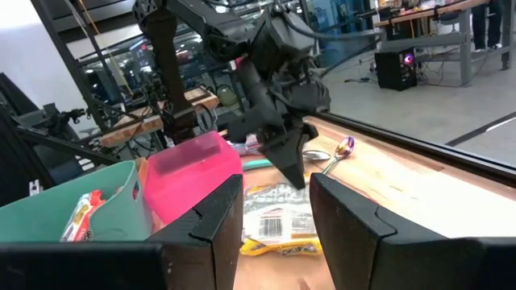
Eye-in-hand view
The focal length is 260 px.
<question>Does the end effector have to travel left to line up with the purple-tinted spoon at pixel column 343, row 149?</question>
<answer>Nope</answer>
<question>How far past the fingertips, in the pointing direction, is the packet at pixel column 277, row 217 (centimeters)?</question>
<answer>18.1 cm</answer>
<question>In the gripper frame, how far must I translate up or down so I'm aligned with the packet at pixel column 277, row 217 (centimeters)?</question>
<answer>Down: 14.8 cm</answer>
<question>How far forward, along the gripper's axis, is the purple-tinted spoon at pixel column 343, row 149 from the tips of the jaws (centimeters)?</question>
<answer>37.4 cm</answer>
